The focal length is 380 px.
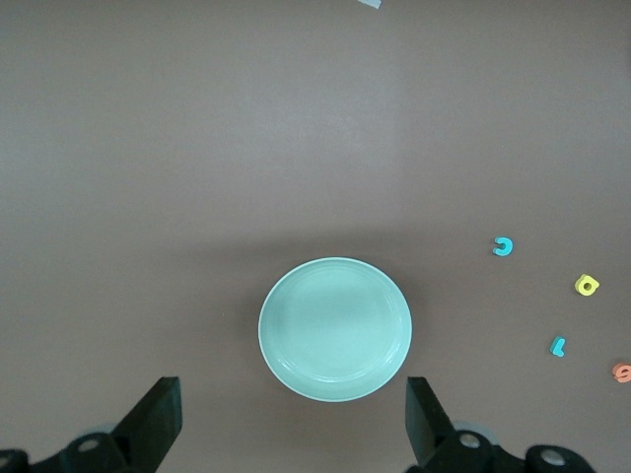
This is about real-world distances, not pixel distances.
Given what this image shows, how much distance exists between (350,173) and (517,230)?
23.1cm

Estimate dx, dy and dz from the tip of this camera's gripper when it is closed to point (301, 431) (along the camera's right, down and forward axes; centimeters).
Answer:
(-1.4, 20.8, 37.6)

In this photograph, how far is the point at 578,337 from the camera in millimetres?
524

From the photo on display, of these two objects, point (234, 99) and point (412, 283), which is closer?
point (234, 99)

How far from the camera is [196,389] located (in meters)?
0.526

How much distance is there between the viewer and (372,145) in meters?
0.476

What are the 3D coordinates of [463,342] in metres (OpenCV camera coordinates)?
(0.199, 0.139, 0.522)

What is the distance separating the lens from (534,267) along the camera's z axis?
50.6 centimetres

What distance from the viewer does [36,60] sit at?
45.3 centimetres

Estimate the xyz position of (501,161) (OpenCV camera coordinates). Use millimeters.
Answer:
(232, -101, 482)

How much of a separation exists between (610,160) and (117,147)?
62.3 cm

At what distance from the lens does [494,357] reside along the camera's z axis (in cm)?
52.6

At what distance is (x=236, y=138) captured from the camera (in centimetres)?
47.2

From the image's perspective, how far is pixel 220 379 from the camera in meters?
0.525

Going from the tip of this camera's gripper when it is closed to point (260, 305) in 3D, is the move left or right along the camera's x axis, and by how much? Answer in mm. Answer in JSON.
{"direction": "left", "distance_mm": 66}

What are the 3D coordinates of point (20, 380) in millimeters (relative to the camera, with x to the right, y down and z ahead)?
(-409, 192, 520)

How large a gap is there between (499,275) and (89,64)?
580mm

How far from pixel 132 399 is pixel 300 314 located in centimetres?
26.5

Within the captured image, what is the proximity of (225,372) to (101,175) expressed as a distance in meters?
0.304

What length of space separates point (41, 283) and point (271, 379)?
0.330 metres

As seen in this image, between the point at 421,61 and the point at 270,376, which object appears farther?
the point at 270,376

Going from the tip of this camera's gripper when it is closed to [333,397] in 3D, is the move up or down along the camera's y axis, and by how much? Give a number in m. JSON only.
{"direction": "down", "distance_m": 0.146}

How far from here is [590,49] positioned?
461mm

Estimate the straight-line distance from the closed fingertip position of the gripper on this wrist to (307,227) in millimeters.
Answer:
338
